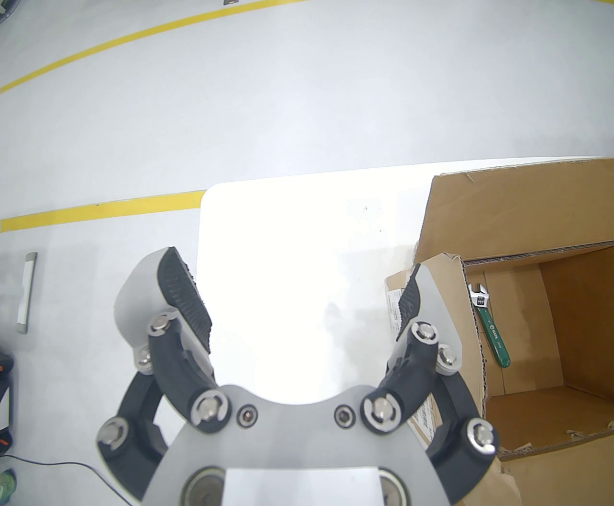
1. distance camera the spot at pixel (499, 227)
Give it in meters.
0.245
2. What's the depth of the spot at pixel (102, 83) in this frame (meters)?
1.514
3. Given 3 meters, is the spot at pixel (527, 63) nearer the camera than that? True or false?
True
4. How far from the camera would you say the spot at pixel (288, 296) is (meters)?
0.459
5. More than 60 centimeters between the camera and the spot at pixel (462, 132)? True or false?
True
